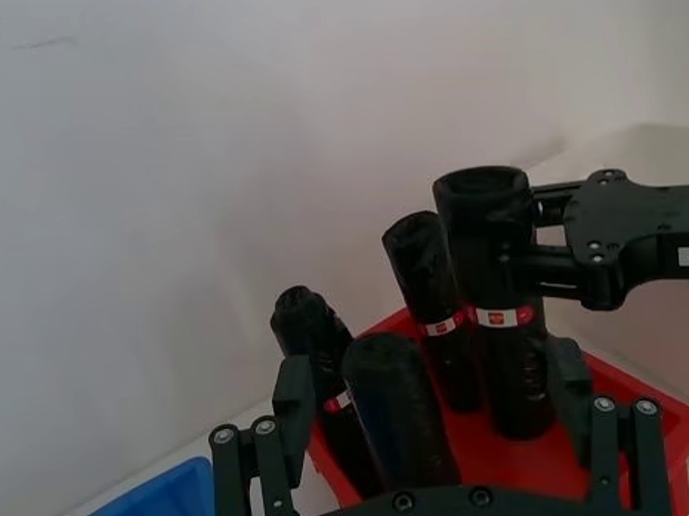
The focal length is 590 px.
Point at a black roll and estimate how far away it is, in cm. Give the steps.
Pixel: (385, 371)
Endpoints: (364, 427), (436, 400)
Apparent size = √((436 - 364)² + (427 - 400)²) = 77 px
True size ≈ 3.8 cm
Depth = focal length × true size / apparent size = 590 × 3.8 / 77 = 29.1 cm
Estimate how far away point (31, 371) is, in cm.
44.4
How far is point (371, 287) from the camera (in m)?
0.579
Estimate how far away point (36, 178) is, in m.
0.423
